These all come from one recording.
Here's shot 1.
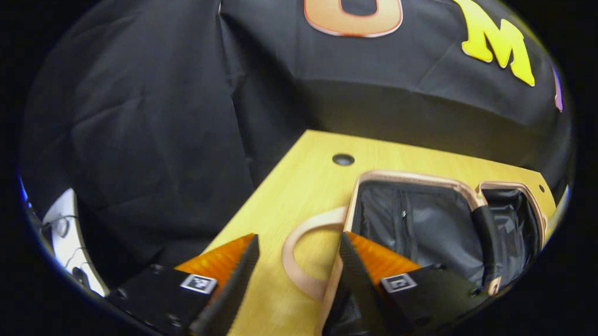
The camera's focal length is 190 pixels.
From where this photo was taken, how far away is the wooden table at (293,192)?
roughly 27.3 cm
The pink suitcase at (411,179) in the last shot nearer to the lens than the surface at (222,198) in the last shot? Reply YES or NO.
YES
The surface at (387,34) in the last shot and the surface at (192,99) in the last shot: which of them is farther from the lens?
the surface at (192,99) in the last shot
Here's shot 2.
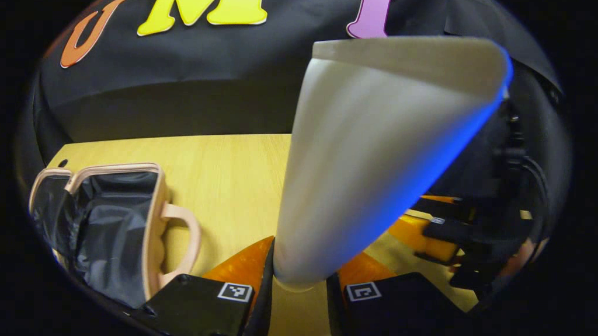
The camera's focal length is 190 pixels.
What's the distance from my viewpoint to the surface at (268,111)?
roughly 44.1 cm
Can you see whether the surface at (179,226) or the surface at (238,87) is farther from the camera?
the surface at (238,87)
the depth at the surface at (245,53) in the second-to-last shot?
roughly 40.9 cm
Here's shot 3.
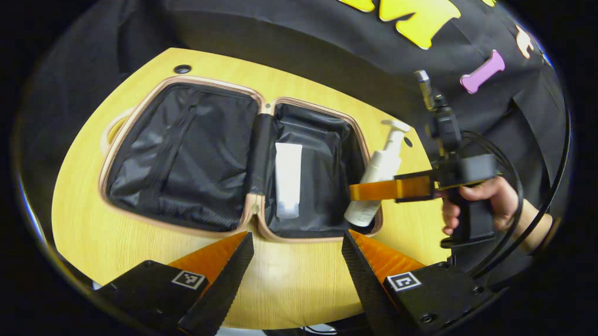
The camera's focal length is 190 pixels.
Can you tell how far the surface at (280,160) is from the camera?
roughly 34.0 cm
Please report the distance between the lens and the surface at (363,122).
roughly 56.5 cm
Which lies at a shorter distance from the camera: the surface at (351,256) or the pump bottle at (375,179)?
the surface at (351,256)
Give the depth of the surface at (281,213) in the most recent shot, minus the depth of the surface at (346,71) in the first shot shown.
-7.2 cm
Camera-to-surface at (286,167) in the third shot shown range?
roughly 34.2 cm
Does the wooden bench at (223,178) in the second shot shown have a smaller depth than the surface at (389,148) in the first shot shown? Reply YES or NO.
YES
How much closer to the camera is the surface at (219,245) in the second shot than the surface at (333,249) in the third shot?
8.8 cm
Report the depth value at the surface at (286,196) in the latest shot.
roughly 31.9 cm
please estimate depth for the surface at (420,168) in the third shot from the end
roughly 34.1 cm
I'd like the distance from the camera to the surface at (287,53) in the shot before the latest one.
roughly 34.1 cm
